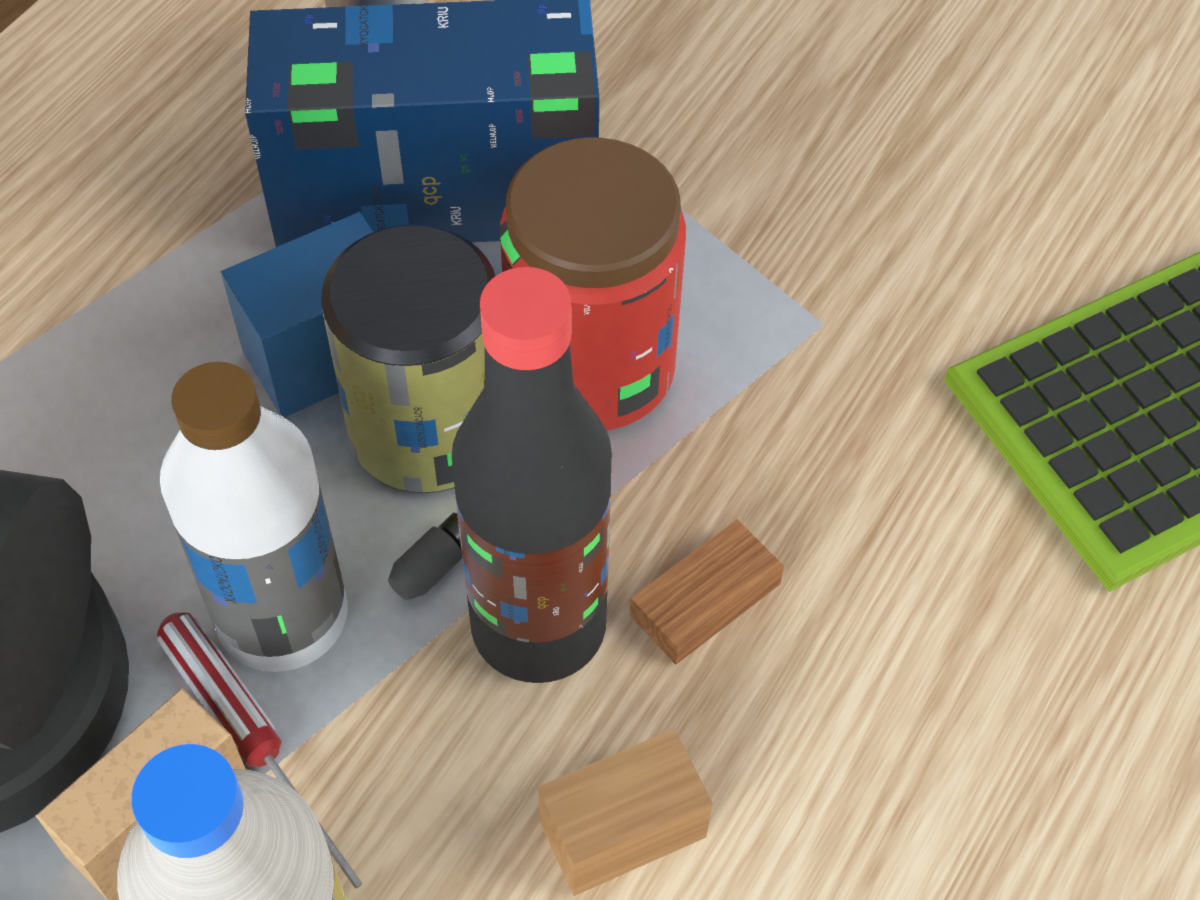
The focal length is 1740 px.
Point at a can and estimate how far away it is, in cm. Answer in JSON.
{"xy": [407, 349], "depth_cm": 70.9}
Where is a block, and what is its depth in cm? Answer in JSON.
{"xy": [706, 591], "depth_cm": 75.6}
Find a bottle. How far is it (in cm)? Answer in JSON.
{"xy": [532, 489], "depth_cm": 62.4}
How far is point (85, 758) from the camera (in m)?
0.713
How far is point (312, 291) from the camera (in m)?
0.783
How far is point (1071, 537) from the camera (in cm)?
78.6
